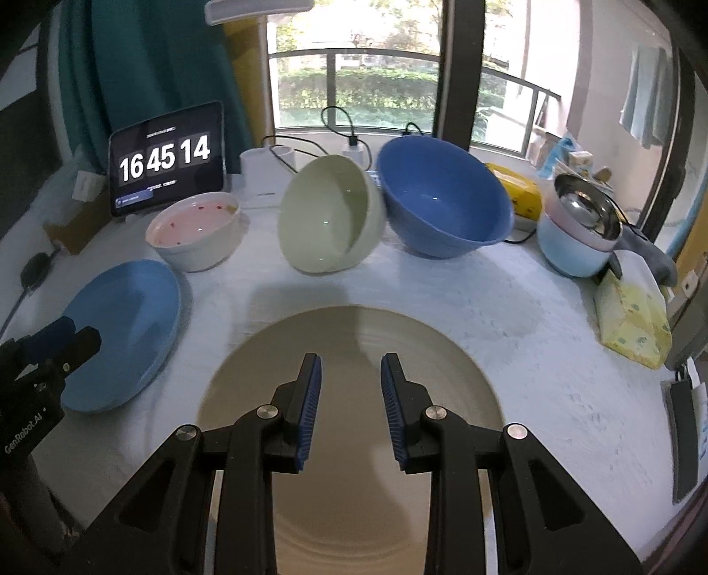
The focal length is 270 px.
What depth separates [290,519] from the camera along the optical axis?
12.0cm

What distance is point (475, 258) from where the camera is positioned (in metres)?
0.307

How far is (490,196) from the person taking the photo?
28.8cm

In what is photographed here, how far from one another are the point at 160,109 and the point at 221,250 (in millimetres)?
381

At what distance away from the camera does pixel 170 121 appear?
0.337 m

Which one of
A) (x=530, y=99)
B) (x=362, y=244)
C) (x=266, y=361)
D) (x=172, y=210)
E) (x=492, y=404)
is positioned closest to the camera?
(x=492, y=404)

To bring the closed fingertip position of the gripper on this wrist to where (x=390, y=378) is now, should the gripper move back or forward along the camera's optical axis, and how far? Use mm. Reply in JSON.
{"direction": "back", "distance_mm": 29}

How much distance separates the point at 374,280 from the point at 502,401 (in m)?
0.170

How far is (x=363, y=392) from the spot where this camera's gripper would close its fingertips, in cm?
7.0

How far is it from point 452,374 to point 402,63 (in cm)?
195.1

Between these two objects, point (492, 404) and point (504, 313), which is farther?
point (504, 313)

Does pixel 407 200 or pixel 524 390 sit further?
pixel 407 200

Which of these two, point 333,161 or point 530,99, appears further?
point 530,99

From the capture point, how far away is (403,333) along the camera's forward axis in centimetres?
20.1

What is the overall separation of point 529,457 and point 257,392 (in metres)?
0.168

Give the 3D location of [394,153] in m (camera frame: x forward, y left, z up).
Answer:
(0.282, -0.050, 0.156)

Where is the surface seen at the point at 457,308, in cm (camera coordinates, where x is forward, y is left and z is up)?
(25.1, -10.5, -1.8)

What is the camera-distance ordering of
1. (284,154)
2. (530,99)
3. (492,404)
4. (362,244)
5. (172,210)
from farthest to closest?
1. (530,99)
2. (284,154)
3. (172,210)
4. (362,244)
5. (492,404)

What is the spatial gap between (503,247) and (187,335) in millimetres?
390

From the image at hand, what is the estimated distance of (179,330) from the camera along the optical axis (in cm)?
22.4

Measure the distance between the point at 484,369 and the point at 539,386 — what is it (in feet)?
0.186

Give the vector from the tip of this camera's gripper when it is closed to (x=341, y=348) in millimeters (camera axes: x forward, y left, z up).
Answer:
(72, 8, -8)

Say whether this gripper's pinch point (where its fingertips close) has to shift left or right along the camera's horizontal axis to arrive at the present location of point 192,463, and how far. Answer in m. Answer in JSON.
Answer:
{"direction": "left", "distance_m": 0.043}

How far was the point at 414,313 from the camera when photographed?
0.247 meters

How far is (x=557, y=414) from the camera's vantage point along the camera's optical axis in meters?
0.162

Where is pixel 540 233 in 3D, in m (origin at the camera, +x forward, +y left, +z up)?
(0.288, -0.249, 0.073)

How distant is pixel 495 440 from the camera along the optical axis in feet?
0.217
